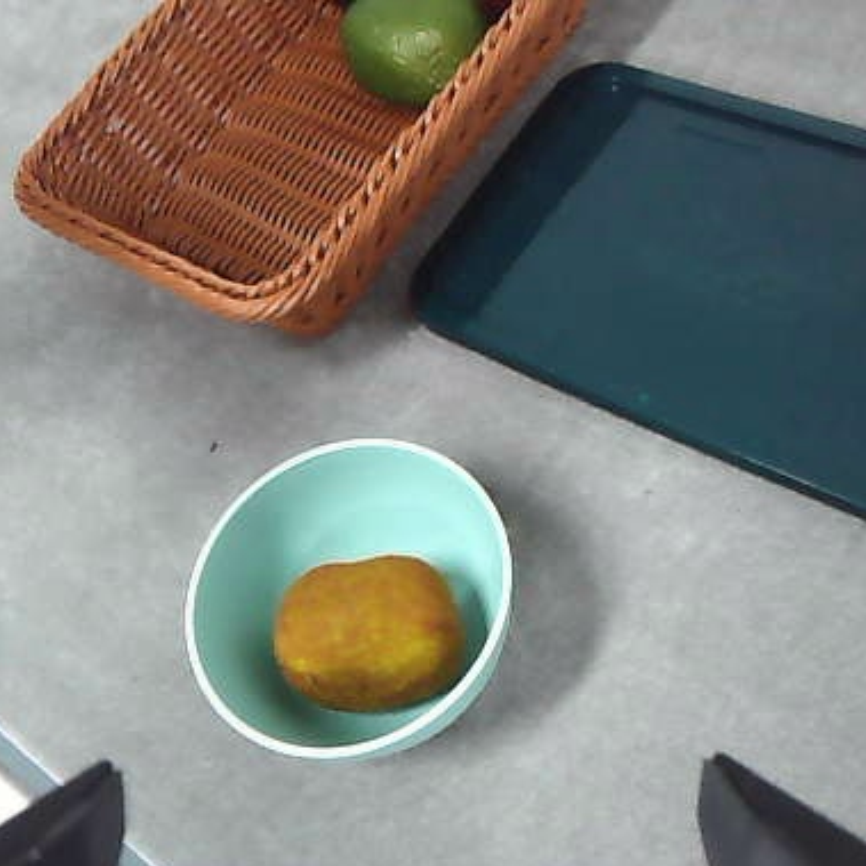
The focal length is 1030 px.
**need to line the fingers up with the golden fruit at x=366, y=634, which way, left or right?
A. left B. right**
A

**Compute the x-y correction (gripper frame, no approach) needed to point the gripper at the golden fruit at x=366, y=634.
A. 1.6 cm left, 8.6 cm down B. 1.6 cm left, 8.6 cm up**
A

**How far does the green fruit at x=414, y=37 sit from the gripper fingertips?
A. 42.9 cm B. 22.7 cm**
A

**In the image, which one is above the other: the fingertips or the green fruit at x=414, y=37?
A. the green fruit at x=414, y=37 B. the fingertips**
A

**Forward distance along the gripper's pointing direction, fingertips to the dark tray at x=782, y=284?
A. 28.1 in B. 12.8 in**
B

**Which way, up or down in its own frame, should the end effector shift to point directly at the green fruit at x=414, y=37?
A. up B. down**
A

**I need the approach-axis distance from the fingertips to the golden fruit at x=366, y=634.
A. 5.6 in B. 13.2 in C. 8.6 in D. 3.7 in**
C

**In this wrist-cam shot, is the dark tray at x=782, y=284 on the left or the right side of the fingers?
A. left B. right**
B

